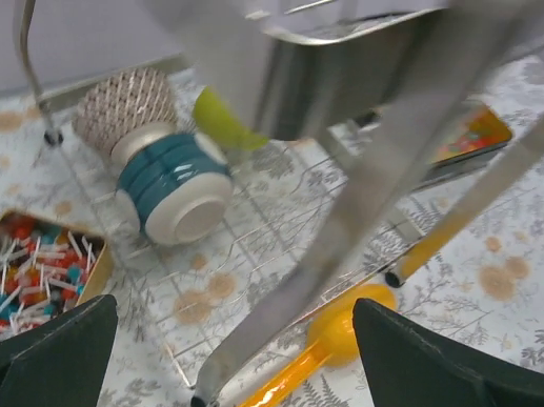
<question>Give the horizontal offset in the image from the fingertips to the handle at pixel column 270, row 394. Answer in cm. A rough figure will do. Count left as positive.</question>
<answer>-3</answer>
<question>Tell me whether the jaws would still fall short of the handle at pixel column 270, row 394 once pushed 2.9 cm along their axis. Write 1 for yes and 0 for no.</question>
<answer>1</answer>
